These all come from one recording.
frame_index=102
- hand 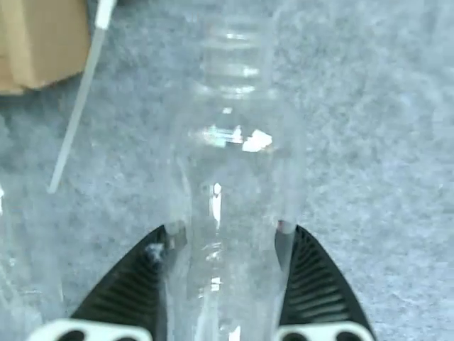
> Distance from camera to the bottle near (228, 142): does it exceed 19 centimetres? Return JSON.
{"answer": false}
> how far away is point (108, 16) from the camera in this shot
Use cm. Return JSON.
{"answer_cm": 11.7}
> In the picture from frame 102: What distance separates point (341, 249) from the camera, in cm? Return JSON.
{"answer_cm": 15.9}
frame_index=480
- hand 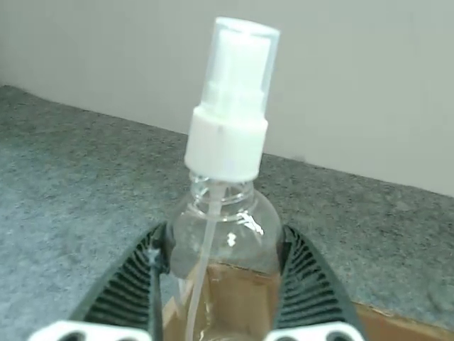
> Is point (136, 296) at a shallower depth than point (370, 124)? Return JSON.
{"answer": true}
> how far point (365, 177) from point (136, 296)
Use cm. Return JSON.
{"answer_cm": 25.1}
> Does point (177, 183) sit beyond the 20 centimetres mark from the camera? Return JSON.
{"answer": true}
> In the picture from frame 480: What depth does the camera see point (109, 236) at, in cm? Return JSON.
{"answer_cm": 22.8}
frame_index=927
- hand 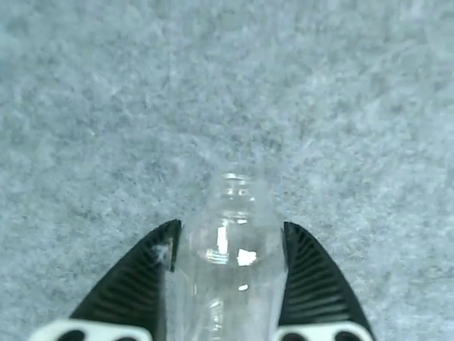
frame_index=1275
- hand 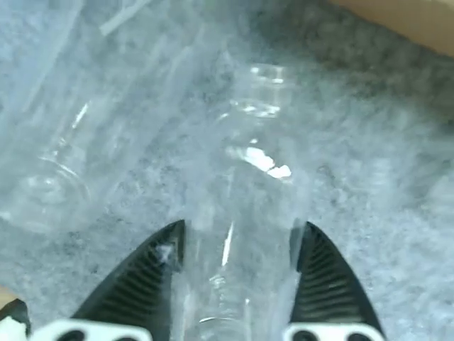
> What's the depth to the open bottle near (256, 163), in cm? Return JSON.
{"answer_cm": 12.4}
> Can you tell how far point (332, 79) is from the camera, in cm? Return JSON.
{"answer_cm": 11.5}
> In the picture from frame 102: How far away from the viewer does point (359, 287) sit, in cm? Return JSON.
{"answer_cm": 16.9}
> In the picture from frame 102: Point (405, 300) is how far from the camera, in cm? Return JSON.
{"answer_cm": 17.2}
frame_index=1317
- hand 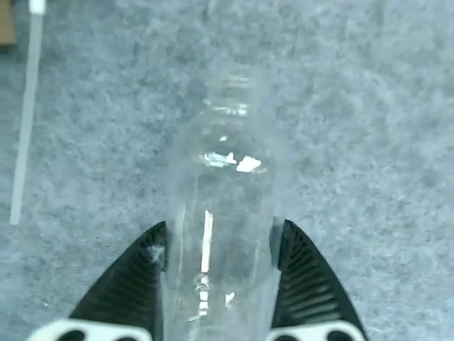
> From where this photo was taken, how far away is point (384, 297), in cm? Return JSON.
{"answer_cm": 14.9}
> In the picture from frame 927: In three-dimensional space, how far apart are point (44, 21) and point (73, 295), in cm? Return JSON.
{"answer_cm": 12.4}
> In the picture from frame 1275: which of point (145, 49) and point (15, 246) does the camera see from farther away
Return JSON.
{"answer": "point (15, 246)"}
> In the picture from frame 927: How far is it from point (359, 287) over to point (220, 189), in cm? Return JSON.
{"answer_cm": 7.9}
